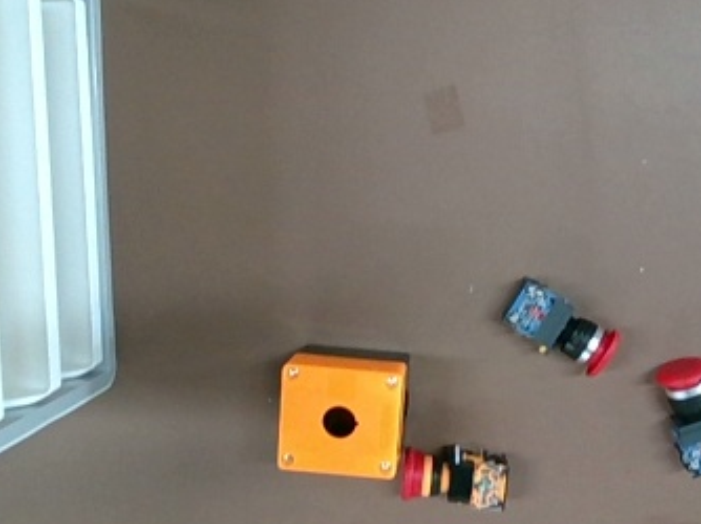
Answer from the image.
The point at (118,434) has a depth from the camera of six hundred sixteen millimetres.
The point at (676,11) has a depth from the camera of five hundred twenty-two millimetres.
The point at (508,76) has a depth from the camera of five hundred forty-four millimetres.
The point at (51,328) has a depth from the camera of five hundred nineteen millimetres.
